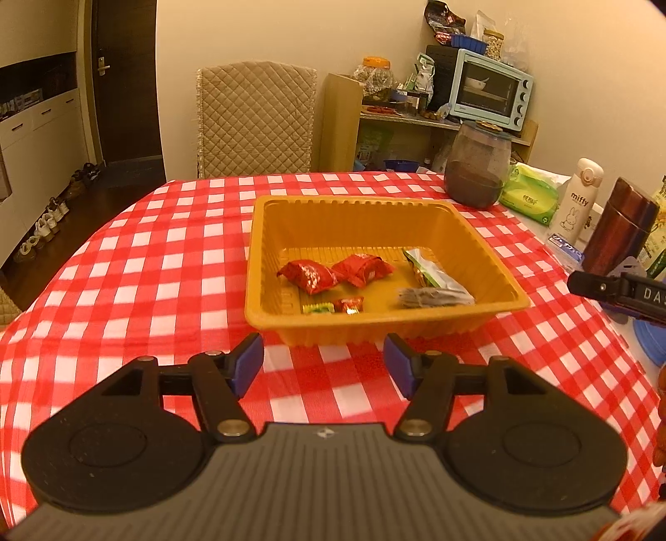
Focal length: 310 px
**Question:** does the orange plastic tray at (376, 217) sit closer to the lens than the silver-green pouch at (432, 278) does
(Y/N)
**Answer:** N

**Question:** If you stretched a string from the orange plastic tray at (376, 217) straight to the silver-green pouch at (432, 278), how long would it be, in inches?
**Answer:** About 4.6in.

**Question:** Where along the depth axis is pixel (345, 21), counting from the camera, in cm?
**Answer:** I'd say 102.8cm.

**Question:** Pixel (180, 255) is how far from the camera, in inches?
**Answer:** I'd say 14.9in.

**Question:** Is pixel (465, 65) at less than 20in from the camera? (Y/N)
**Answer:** N

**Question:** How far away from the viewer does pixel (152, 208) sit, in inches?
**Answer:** Roughly 18.3in from the viewpoint.

